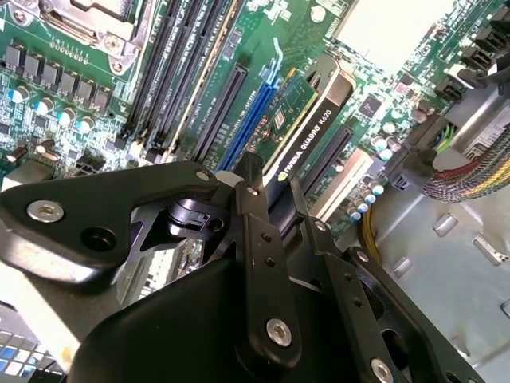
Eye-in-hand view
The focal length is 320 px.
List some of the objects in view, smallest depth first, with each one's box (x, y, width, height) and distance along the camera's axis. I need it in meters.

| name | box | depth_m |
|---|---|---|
| braided cable bundle | [422, 124, 88, 79] | 0.145 |
| green motherboard | [0, 0, 503, 207] | 0.197 |

